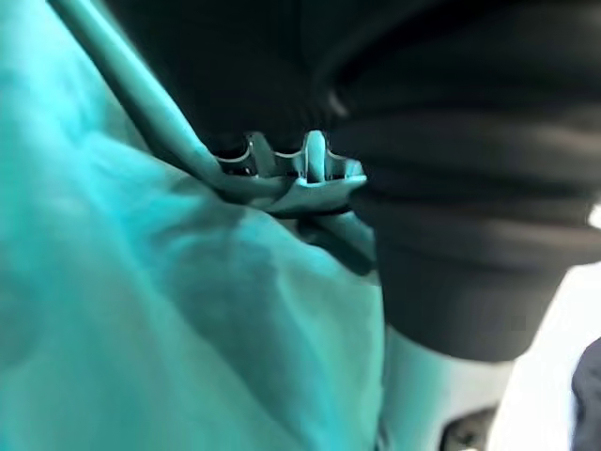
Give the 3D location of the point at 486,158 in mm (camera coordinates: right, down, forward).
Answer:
(31, -13, 50)

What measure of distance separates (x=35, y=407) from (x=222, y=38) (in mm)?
122

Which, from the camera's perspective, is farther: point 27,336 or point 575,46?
point 27,336

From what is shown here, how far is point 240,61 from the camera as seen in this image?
6.7cm

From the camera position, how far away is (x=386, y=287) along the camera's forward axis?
72 millimetres

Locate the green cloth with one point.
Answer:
[142,310]

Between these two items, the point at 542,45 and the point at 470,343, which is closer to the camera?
the point at 542,45

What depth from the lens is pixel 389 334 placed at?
77mm

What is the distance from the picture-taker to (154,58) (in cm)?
7.2

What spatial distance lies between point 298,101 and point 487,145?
0.044 meters

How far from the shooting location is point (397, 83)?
55 millimetres

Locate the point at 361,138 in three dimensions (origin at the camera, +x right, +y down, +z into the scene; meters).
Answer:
(0.012, -0.021, 0.064)

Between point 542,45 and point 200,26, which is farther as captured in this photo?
point 200,26

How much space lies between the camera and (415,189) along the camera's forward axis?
6.0cm

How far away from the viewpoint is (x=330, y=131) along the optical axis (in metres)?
0.072

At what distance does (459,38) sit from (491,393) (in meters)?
0.073

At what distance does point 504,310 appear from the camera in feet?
0.191
